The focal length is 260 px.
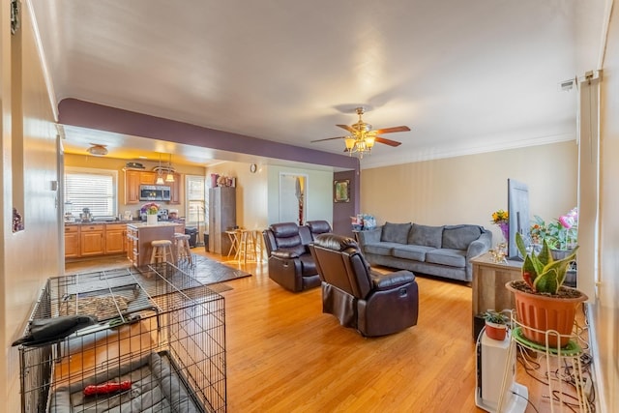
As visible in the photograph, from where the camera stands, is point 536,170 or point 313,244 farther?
point 536,170

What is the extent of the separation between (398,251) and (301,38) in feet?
13.3

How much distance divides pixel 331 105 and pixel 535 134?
3.55 m

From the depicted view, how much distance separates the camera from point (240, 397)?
1843 millimetres

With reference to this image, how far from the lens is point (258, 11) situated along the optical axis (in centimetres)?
168

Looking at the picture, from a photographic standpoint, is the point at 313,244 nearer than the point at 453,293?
Yes

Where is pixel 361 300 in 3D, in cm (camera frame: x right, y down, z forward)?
(51, 92, 257)

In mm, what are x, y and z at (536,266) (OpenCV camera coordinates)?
(1092, 289, 1270)

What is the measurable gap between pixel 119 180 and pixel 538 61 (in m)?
8.52

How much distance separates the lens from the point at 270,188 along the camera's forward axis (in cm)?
595

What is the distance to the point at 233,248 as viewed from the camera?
6.54 m

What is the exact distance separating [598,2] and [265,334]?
139 inches

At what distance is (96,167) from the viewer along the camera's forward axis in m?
6.73

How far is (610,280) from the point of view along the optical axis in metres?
1.17

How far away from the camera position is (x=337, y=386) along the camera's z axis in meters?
1.94

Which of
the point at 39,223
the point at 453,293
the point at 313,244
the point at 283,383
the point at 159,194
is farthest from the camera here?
the point at 159,194

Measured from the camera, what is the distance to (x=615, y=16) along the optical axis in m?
1.23

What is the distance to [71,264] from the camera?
580cm

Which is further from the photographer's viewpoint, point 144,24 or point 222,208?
point 222,208

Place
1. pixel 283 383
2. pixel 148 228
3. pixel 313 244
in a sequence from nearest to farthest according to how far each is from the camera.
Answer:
pixel 283 383 < pixel 313 244 < pixel 148 228

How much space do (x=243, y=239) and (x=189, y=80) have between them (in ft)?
12.8

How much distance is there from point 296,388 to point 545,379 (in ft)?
6.23

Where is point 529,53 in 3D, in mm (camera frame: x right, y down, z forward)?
(1784, -1239, 2137)
